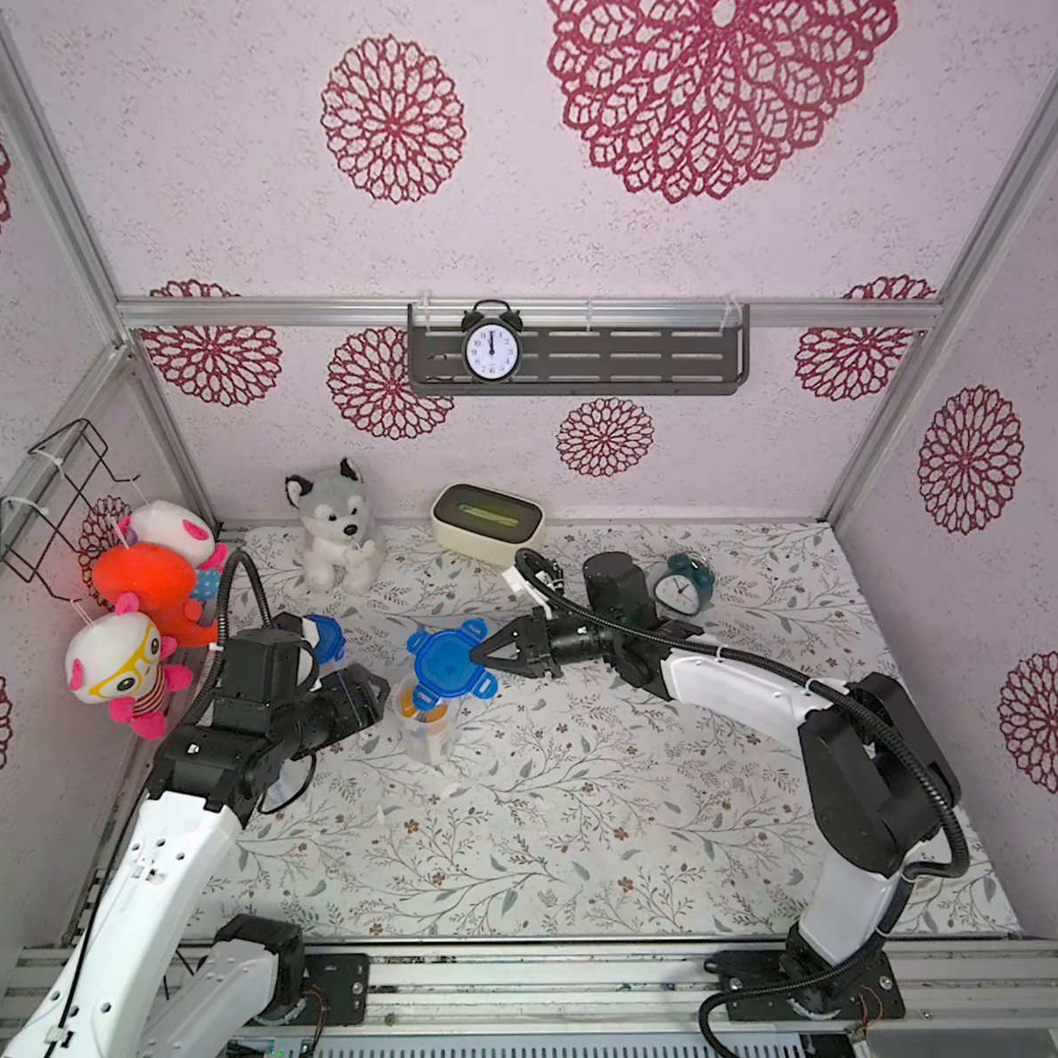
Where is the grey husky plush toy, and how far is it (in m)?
(338, 513), 1.007 m
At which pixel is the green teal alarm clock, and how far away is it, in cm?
(683, 587), 107.5 cm
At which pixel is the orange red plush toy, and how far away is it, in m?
(157, 576), 0.907 m
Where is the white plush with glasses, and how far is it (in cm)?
(118, 658), 81.2 cm
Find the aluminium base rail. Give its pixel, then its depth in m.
(1012, 982), 0.772 m
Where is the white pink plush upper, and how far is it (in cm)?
(152, 521), 95.7 cm
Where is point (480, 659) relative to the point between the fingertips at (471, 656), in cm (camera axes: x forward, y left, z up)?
-1.2, -1.2, -0.3
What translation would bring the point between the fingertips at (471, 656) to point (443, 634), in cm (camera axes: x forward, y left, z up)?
0.9, 3.5, 2.6
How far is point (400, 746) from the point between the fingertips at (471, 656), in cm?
22.9
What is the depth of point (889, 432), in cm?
109.4
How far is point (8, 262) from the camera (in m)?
0.759
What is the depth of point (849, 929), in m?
0.602
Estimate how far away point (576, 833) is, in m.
0.874
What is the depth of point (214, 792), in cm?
49.4
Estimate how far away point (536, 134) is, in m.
0.791
